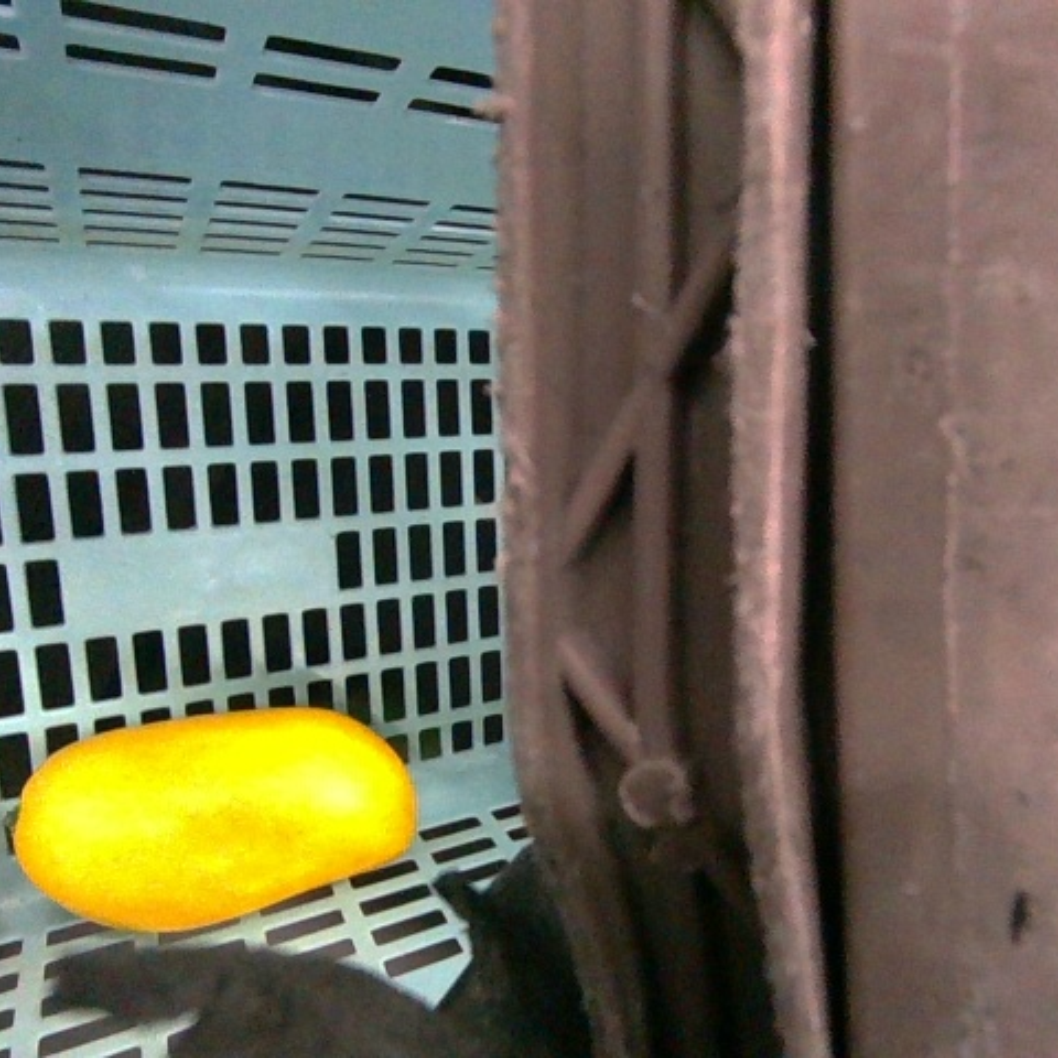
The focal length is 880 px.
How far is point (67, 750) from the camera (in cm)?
25.7
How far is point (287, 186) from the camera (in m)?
0.219
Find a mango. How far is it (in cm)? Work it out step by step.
Pixel: (217, 818)
Edge pixels: (196, 717), (232, 919)
Size in the image = sqrt((232 - 196)^2 + (919 - 717)^2) = 205 px
Physical size ≈ 6.1 cm
Depth = focal length * physical size / size in the image = 880 * 6.1 / 205 = 26.2 cm
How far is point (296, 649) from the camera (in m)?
0.308
